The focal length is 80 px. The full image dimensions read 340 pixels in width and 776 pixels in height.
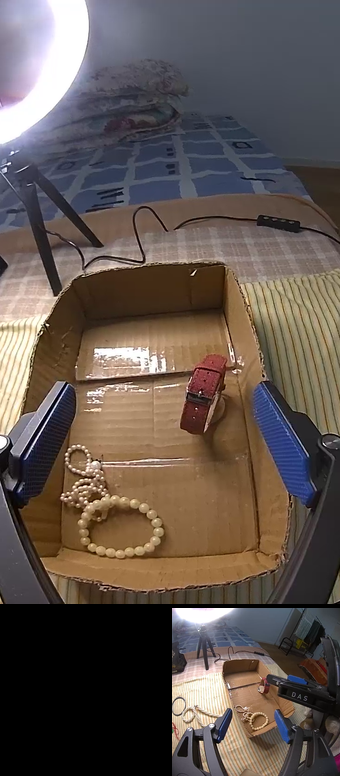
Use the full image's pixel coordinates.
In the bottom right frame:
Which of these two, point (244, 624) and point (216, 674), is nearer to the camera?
point (216, 674)

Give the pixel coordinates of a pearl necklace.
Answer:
(193, 715)

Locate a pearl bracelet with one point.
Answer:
[260,721]

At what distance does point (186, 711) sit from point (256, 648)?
60.5 cm

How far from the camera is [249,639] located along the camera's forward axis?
2.354ft

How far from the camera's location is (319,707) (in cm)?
7.3

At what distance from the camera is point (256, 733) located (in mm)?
188

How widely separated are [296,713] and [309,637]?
2264 millimetres

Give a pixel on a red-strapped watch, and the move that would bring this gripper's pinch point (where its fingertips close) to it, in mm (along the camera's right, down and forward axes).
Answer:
(264,688), offset (35, -43, 131)

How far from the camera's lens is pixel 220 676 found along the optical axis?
0.294 metres

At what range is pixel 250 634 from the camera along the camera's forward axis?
4.582 ft

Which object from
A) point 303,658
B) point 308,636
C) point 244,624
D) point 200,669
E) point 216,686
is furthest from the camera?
point 303,658

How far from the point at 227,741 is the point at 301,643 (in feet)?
7.502

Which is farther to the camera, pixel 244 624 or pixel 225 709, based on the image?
pixel 244 624

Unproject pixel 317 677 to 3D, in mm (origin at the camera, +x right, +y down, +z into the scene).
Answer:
(1192, -271, 1171)

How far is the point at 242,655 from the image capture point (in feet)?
1.427

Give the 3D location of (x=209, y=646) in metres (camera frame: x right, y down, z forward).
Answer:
(-0.224, -0.220, 0.294)

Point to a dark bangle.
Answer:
[178, 706]

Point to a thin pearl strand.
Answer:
[243,711]

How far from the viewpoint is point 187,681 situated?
224mm

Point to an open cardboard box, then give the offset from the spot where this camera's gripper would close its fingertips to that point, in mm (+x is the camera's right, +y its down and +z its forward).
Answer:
[239,665], offset (-60, -140, 175)

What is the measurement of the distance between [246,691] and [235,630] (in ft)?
3.637

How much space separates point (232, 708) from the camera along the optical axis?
236 mm
